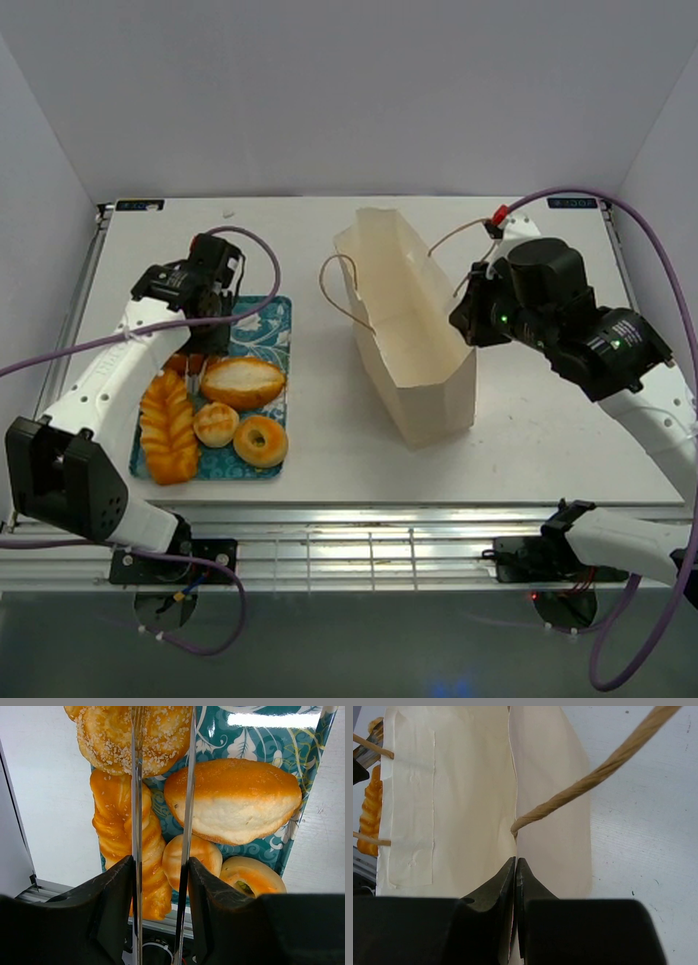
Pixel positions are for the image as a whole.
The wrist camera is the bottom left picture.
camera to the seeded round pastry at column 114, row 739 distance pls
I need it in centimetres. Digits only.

19.3

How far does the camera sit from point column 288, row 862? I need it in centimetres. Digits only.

28.5

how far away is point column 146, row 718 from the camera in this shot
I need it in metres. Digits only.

0.180

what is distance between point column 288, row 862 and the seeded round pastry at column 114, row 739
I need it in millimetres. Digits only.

263

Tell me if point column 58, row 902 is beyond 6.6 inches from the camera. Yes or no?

no

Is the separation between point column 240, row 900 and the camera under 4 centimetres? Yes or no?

no

